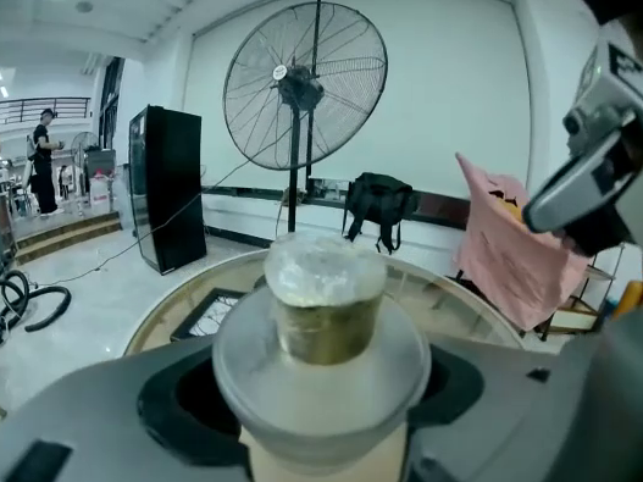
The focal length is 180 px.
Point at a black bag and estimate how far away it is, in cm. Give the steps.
Position in the image: (378, 204)
Edge pixels: (345, 200), (402, 219)
Span in pixels = √((402 - 345)² + (219 - 200)²) = 60 px
True span ≈ 42.2 cm
Distance = focal length · true span / span in pixels = 180 · 42.2 / 60 = 126.6 cm
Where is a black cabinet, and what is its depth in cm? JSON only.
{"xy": [173, 201], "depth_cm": 105.6}
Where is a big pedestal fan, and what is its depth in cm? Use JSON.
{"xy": [308, 79], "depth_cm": 66.0}
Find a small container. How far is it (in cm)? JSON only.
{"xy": [323, 331], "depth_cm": 6.6}
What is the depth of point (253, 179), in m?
1.759
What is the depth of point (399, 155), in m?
1.263
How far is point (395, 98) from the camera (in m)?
1.142
